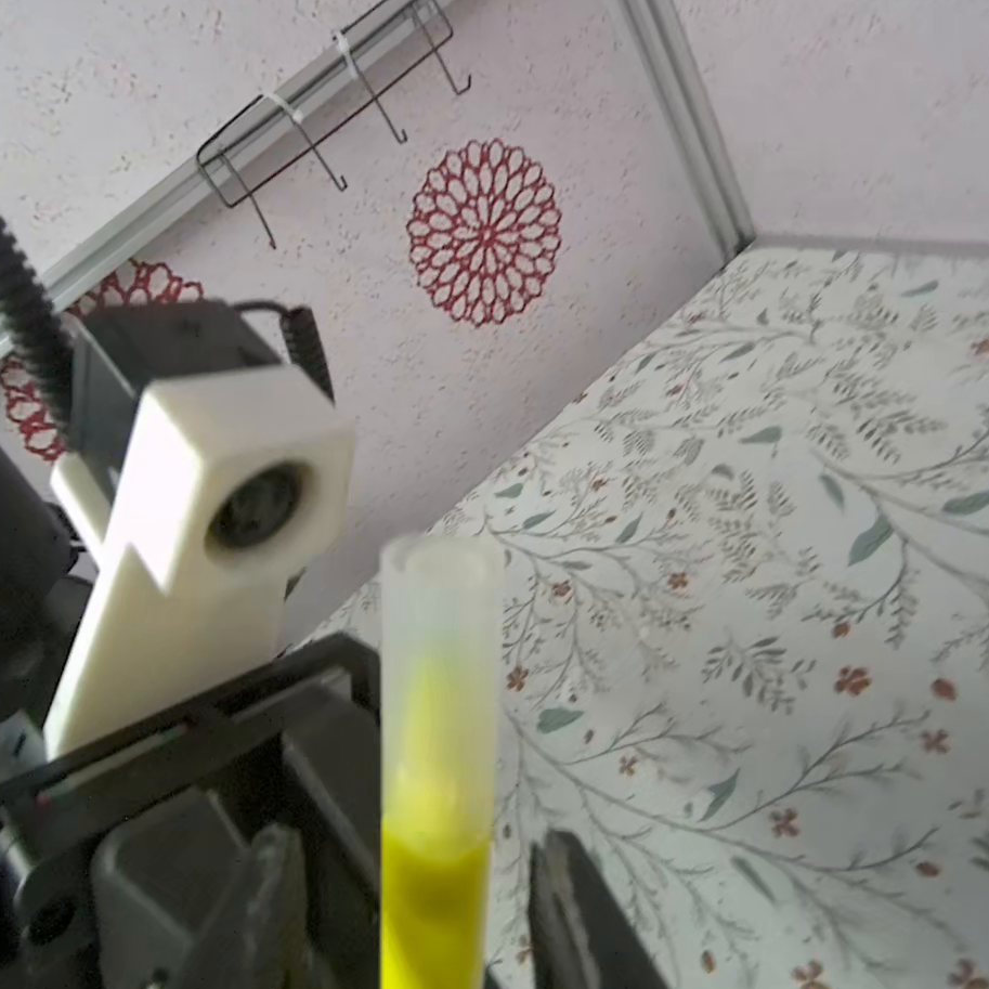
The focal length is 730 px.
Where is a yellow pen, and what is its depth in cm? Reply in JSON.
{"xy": [442, 576], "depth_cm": 9.2}
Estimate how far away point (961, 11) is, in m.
0.50
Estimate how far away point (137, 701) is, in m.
0.15
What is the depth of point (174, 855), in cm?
12.3
